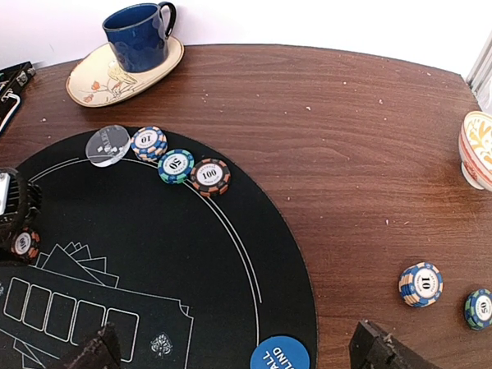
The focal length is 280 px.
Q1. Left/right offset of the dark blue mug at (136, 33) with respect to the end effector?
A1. left 13.4 centimeters

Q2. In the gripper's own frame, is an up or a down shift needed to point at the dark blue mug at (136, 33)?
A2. up

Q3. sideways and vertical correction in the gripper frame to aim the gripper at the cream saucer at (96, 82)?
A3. left 22.6 centimeters and up 9.8 centimeters

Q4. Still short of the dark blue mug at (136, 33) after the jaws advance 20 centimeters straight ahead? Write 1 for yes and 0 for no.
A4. 1

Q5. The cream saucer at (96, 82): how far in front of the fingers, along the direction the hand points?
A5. 36.9 centimeters

